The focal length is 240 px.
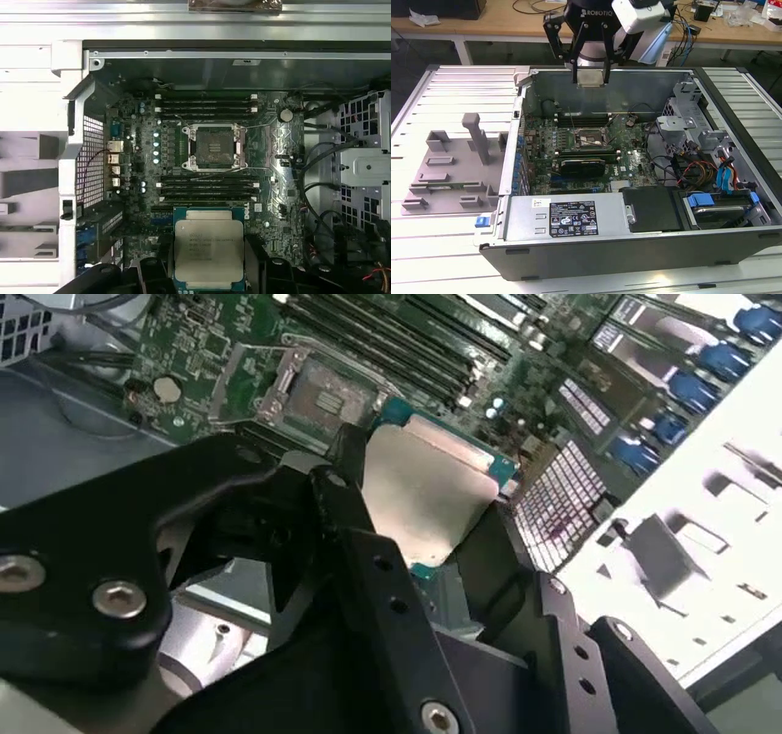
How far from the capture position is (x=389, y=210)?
307mm

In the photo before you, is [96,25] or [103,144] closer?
[103,144]

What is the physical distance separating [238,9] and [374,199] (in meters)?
0.359

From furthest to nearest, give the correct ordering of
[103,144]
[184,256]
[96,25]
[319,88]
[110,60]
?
1. [96,25]
2. [319,88]
3. [103,144]
4. [110,60]
5. [184,256]

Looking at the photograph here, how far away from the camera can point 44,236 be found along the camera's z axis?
39.1 cm

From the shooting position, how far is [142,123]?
392 mm

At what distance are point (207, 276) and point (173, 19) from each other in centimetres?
40.7

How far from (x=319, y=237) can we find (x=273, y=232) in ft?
0.249

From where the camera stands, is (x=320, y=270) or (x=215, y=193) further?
(x=215, y=193)

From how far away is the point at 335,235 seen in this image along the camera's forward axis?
335 mm

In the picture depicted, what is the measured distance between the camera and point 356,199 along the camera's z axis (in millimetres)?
357

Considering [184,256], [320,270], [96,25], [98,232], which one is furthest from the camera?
[96,25]

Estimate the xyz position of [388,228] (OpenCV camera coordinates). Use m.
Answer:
(0.241, 0.102, 0.300)

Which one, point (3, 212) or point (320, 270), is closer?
point (320, 270)

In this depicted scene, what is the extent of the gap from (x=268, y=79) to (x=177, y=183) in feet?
0.672

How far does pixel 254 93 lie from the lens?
1.291 ft

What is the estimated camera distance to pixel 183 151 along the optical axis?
0.389 meters

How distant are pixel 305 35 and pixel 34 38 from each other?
1.517 ft

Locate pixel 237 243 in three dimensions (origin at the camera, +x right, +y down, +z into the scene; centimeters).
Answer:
(2.5, 5.8, 14.4)

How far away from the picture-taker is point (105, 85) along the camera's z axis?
0.288 meters

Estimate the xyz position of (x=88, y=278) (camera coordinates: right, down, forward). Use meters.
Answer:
(-0.041, 0.051, 0.092)

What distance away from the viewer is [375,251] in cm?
30.4

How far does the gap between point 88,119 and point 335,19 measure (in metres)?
0.432
